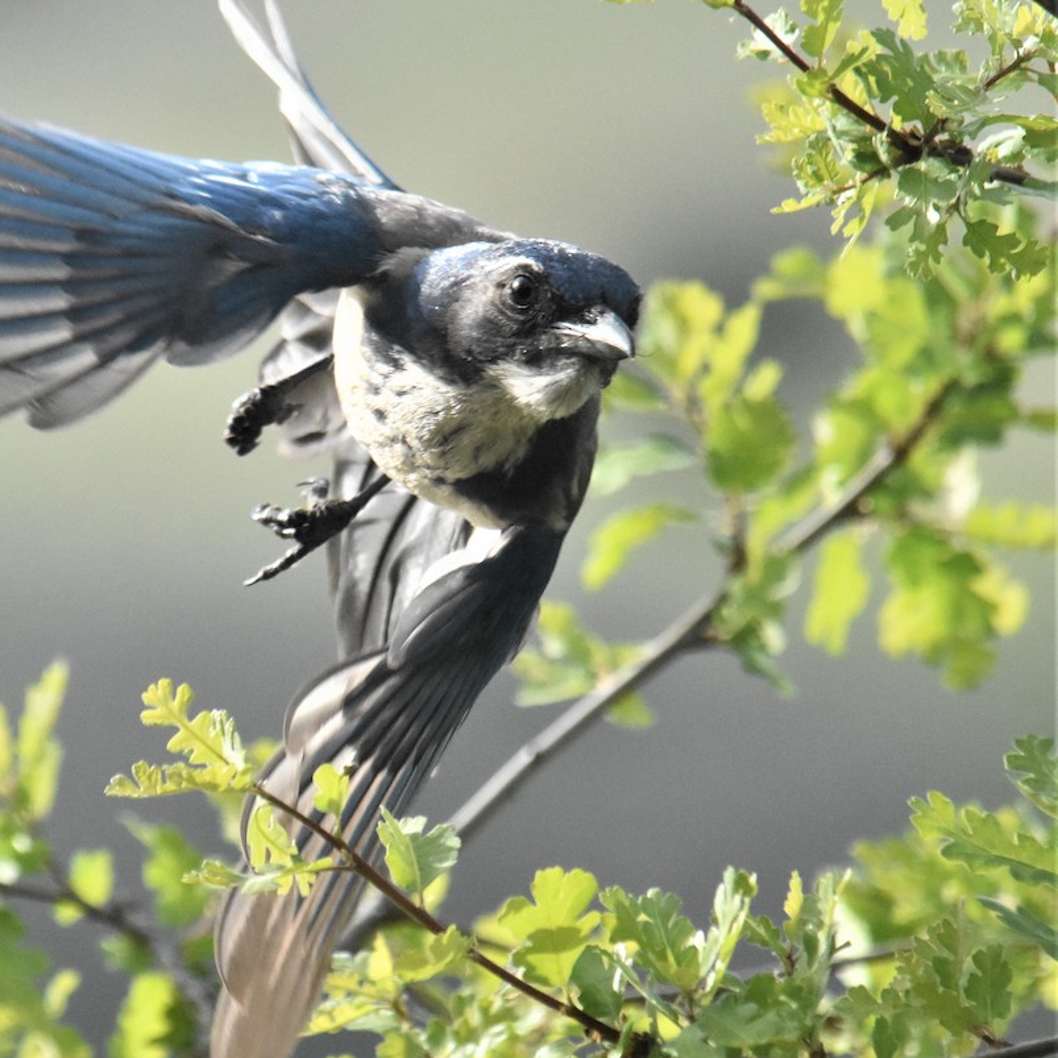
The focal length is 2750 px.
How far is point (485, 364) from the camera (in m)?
0.63
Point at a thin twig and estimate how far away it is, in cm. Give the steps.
Pixel: (439, 926)
Edges: (252, 791), (615, 1044)
Size in pixels = √((615 - 252)² + (1044 - 791)²) = 442 px
Real size ≈ 9.5 cm
Depth = focal length × real size / size in pixels = 2750 × 9.5 / 442 = 59.1 cm
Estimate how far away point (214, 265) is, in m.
0.64
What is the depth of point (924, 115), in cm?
58.2
